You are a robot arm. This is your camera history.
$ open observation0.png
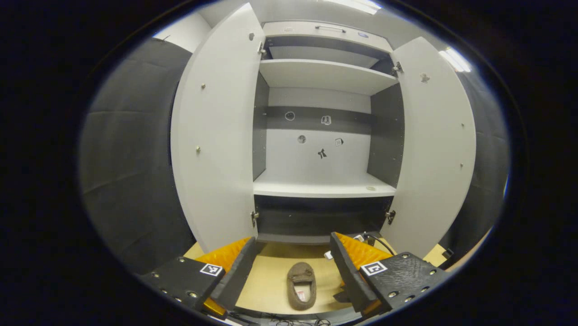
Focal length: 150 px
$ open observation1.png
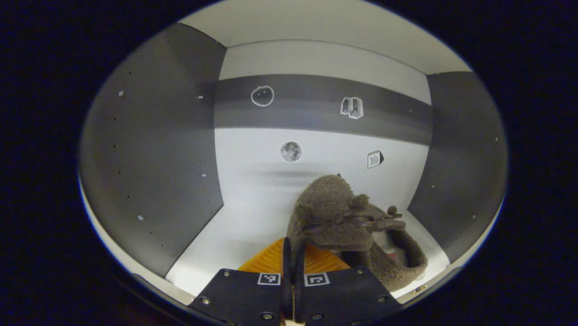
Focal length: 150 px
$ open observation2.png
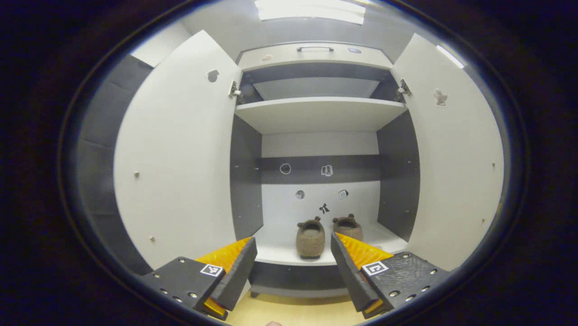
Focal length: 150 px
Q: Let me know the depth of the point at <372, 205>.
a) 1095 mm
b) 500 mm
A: b
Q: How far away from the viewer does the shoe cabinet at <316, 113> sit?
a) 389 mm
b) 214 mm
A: a
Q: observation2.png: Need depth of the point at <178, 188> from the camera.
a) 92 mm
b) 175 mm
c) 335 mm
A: b
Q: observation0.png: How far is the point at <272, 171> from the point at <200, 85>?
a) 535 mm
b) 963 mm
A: a
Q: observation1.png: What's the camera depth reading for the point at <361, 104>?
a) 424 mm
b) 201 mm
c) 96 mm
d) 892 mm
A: b
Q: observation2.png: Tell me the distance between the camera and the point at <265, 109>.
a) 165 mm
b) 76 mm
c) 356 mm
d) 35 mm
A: c
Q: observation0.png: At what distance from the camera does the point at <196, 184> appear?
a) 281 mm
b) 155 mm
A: b
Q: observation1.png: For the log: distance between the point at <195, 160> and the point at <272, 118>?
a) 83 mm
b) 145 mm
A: b
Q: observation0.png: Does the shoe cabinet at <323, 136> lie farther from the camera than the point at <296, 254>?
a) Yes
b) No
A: a
